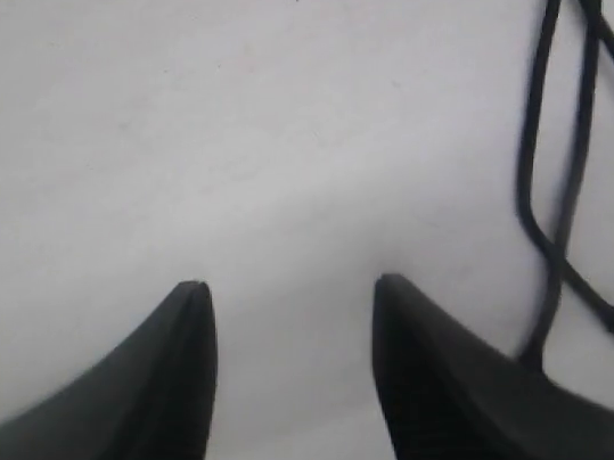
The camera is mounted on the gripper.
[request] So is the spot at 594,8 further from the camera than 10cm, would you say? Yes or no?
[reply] Yes
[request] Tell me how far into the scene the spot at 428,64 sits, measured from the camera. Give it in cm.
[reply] 31.2
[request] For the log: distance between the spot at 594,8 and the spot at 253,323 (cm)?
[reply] 25.2
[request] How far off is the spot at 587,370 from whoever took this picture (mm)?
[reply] 312
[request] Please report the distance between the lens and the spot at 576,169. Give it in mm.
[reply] 306
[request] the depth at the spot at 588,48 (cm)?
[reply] 30.1
